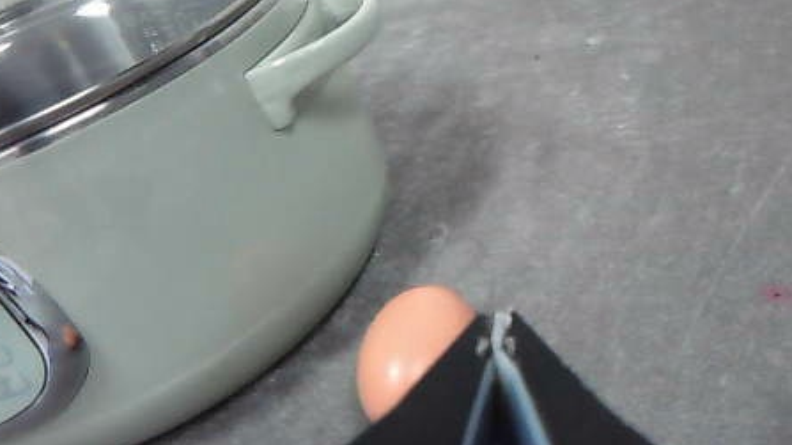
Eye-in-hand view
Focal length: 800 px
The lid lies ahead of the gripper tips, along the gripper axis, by 21.3 centimeters.
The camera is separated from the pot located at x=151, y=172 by 26.1 centimeters.
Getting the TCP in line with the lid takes 18.9 centimeters left and 1.8 centimeters up.
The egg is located 14.4 centimeters from the end effector's fingertips.
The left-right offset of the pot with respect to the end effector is 11.2 centimeters left.
